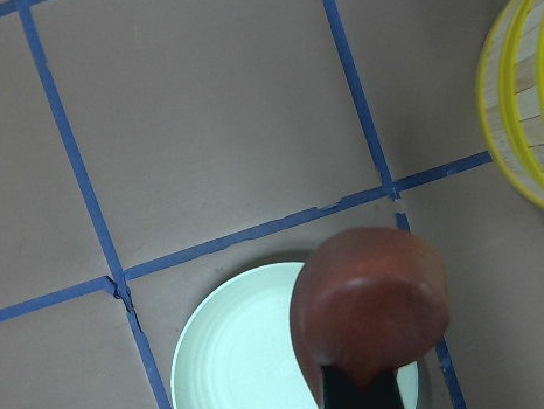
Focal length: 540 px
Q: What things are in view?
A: A reddish-brown rounded object, a pale round plate, and part of a round yellow-rimmed object are on a taped surface.
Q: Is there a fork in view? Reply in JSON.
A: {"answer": "no"}
Q: What's the distance to the bun at (371, 300) from the camera position? No need to be exact. Tell me briefly.
A: Roughly 15 cm from the viewpoint.
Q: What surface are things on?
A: a grey surface with blue tape lines
